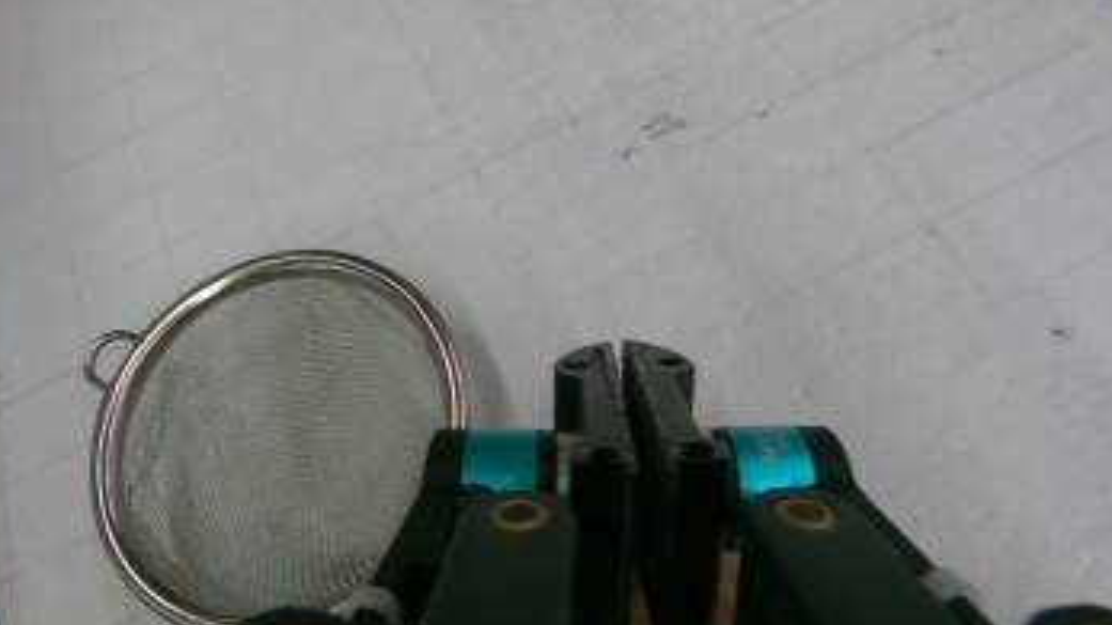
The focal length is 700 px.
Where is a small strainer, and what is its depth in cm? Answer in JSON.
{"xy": [283, 389], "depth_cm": 14.0}
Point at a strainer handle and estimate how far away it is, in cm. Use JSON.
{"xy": [113, 338], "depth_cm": 15.3}
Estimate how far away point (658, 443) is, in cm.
7.8
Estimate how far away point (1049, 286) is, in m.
0.12
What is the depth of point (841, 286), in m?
0.13
